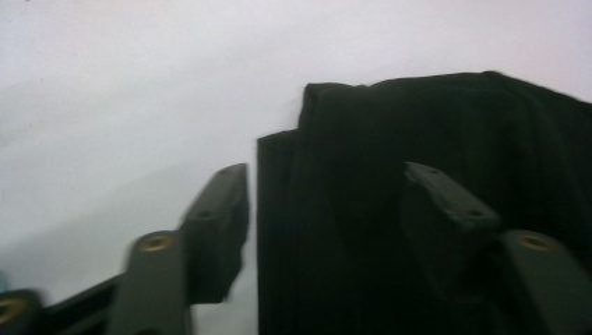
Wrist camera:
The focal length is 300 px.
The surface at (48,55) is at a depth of 151 millimetres.
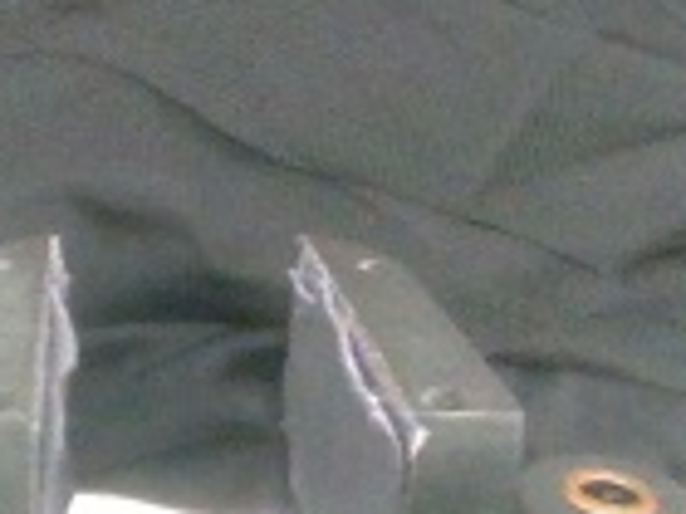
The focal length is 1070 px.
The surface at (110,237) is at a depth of 178 millimetres.
